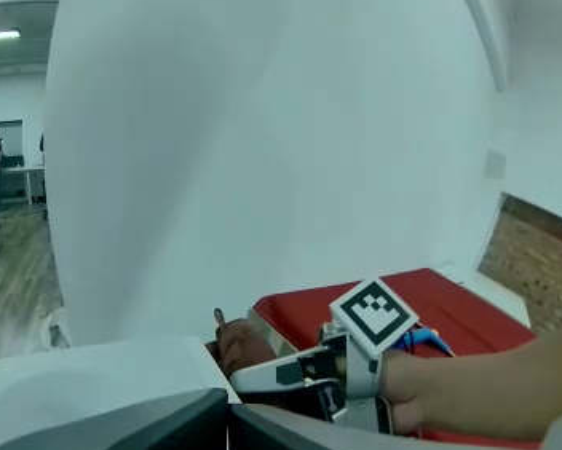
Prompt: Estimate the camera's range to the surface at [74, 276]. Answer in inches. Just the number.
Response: 10.4

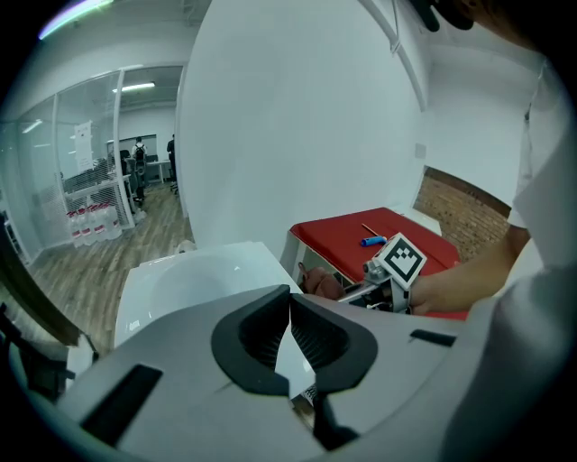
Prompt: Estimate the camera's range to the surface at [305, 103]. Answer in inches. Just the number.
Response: 14.3

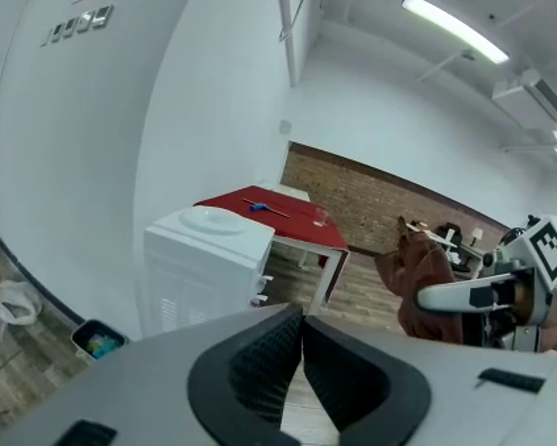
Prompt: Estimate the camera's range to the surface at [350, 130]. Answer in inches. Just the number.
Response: 98.8

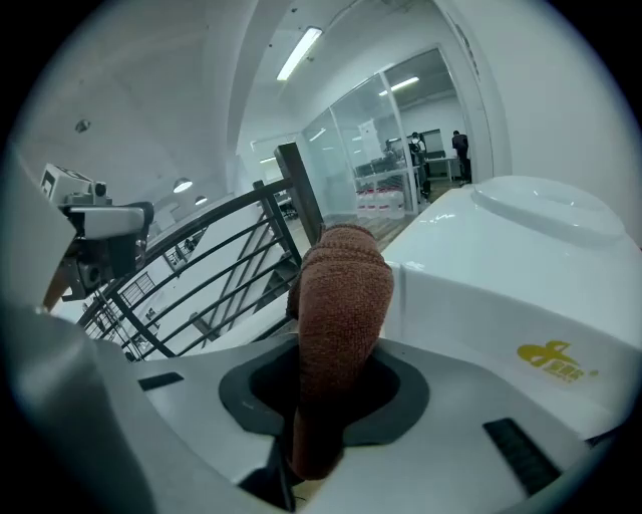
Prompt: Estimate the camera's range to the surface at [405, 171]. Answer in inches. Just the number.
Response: 80.5

